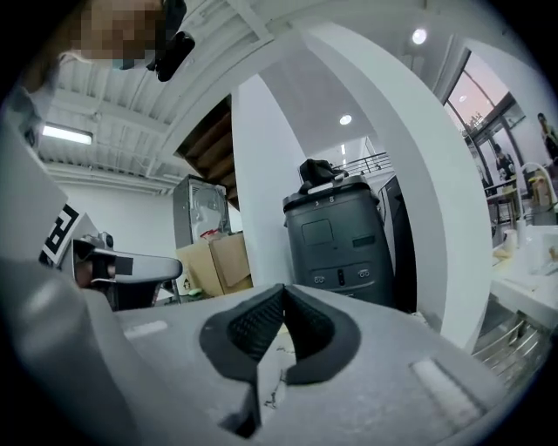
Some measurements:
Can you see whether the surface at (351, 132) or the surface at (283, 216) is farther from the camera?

the surface at (351, 132)

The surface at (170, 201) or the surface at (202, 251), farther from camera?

the surface at (170, 201)

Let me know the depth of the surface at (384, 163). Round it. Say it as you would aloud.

fifteen feet

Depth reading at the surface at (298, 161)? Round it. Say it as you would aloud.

eight feet

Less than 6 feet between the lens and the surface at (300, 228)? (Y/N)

Y

